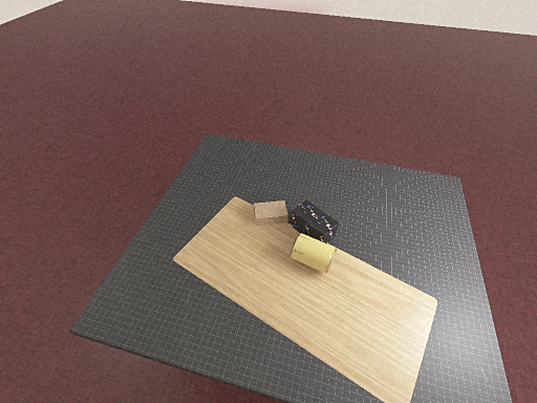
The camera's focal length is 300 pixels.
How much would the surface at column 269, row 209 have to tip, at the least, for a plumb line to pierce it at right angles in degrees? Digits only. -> 0
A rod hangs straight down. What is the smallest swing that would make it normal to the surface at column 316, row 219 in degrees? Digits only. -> 1
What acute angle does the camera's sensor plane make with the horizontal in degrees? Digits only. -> 42
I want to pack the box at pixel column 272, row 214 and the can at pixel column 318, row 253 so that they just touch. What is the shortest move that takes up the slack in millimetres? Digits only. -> 84
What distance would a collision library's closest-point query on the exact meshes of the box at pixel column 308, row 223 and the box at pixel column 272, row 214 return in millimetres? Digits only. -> 14
